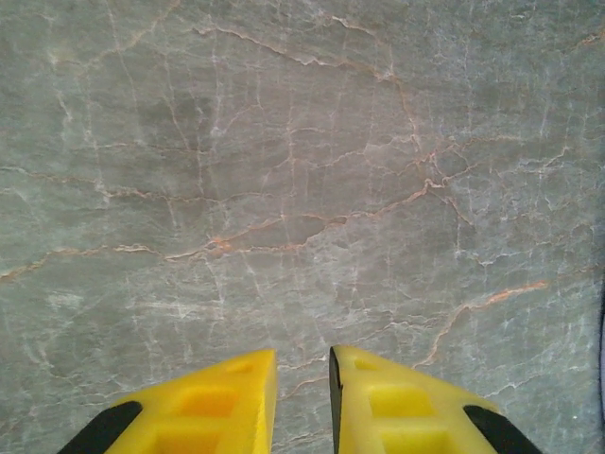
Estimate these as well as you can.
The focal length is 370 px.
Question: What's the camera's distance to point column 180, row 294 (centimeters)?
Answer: 19.1 cm.

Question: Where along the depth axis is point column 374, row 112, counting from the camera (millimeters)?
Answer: 197 mm.

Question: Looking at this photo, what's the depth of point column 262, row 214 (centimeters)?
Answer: 19.2 cm.

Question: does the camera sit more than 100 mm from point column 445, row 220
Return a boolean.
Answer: True

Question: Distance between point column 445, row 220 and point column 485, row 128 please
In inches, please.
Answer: 2.3 in.

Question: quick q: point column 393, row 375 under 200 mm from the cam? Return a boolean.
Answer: True

